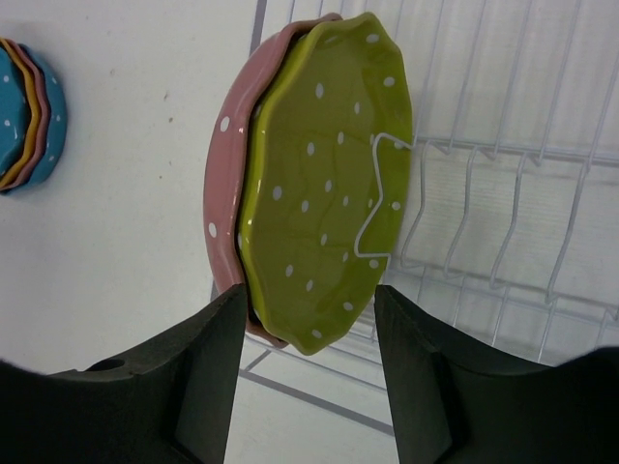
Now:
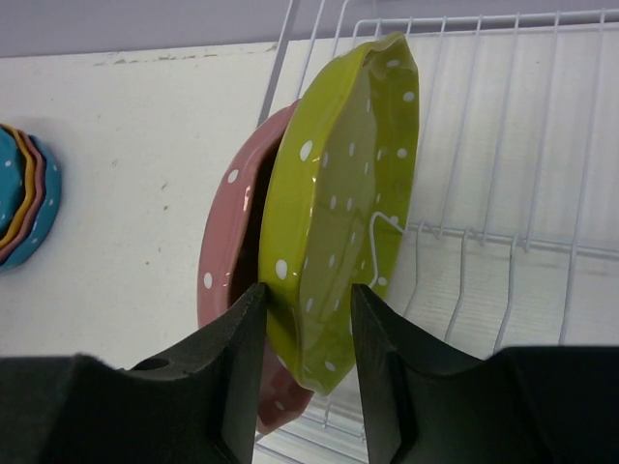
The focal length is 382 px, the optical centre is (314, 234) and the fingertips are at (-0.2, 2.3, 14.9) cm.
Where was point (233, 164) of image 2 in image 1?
[224, 109]
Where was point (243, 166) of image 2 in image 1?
[233, 113]
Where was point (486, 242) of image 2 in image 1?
[497, 154]
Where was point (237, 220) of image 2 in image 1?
[233, 175]
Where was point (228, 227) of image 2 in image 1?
[225, 181]
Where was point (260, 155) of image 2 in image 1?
[250, 99]
